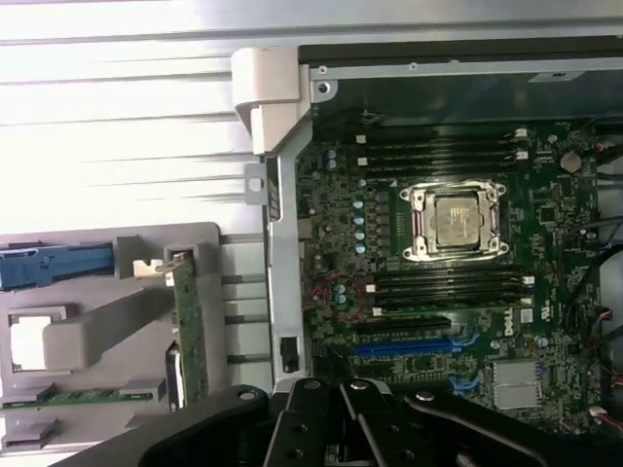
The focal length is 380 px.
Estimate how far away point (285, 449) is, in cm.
7.5
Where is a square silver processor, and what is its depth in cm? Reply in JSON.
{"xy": [455, 214], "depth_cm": 35.5}
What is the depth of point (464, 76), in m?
0.216
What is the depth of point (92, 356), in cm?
23.7
